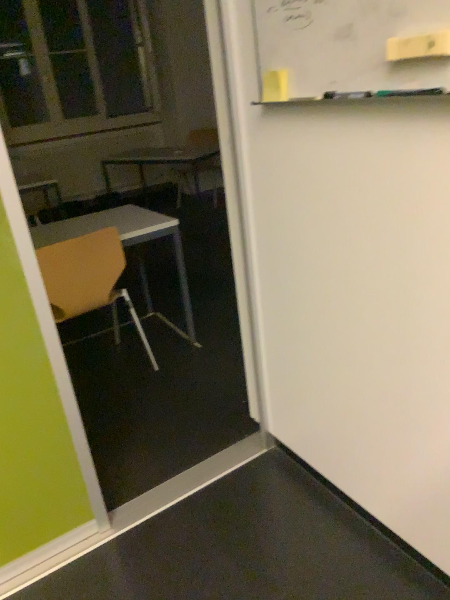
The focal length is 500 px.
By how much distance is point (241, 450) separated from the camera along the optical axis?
201 centimetres

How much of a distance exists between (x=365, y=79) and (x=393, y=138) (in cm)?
14

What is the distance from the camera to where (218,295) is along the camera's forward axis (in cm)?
341

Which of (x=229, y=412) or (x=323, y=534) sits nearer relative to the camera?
(x=323, y=534)

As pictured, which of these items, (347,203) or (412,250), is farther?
(347,203)

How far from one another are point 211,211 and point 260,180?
3.34m

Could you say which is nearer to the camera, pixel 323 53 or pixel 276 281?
pixel 323 53

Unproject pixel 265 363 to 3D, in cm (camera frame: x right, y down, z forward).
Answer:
(15, 26, 184)

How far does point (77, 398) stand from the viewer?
248 centimetres

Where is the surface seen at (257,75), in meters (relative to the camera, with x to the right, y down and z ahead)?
(0.10, -0.62, 1.41)

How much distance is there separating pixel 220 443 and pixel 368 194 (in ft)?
4.21

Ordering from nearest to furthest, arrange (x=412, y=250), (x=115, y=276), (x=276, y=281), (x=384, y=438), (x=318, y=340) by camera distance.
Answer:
1. (x=412, y=250)
2. (x=384, y=438)
3. (x=318, y=340)
4. (x=276, y=281)
5. (x=115, y=276)

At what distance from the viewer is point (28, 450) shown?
151cm

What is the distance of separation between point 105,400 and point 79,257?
0.71 m

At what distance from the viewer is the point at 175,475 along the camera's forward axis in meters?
1.91

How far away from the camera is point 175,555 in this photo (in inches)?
62.0

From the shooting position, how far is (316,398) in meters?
1.64

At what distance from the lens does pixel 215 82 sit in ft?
4.95

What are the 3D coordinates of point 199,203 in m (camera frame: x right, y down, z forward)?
(-0.24, -0.87, 4.89)

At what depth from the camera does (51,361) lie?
144 centimetres

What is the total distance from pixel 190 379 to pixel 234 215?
1112mm

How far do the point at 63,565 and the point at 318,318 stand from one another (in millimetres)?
1126

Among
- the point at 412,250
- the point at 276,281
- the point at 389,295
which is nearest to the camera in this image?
the point at 412,250
